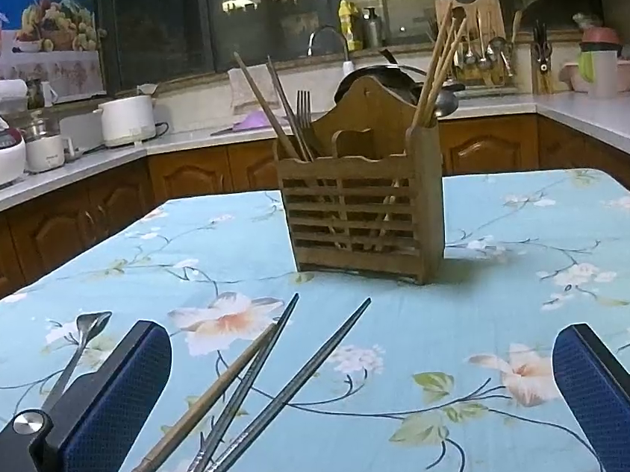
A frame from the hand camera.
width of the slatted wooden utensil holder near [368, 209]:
15.5 cm
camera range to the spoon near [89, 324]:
36.4 cm
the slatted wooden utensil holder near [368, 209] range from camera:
41.0 cm
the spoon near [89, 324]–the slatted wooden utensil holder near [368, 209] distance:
28.5 cm
